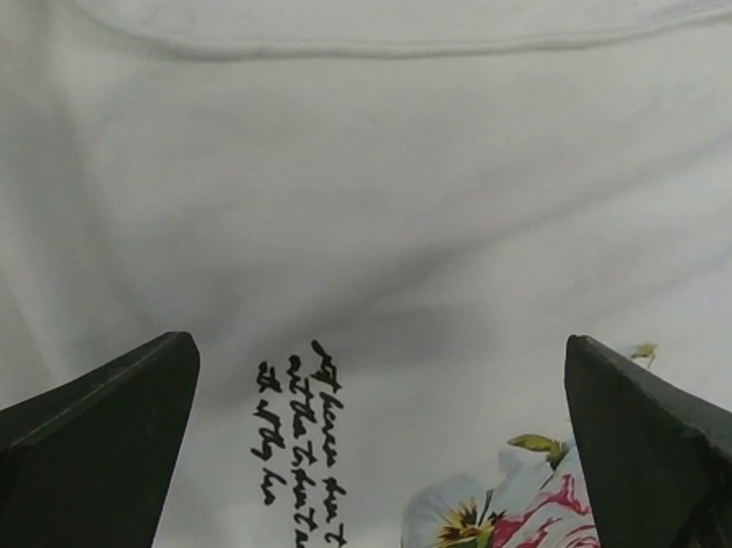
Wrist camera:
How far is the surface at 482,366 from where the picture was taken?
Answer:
19.9 centimetres
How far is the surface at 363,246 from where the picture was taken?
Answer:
18.4 centimetres
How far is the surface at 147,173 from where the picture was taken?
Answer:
17.0 centimetres
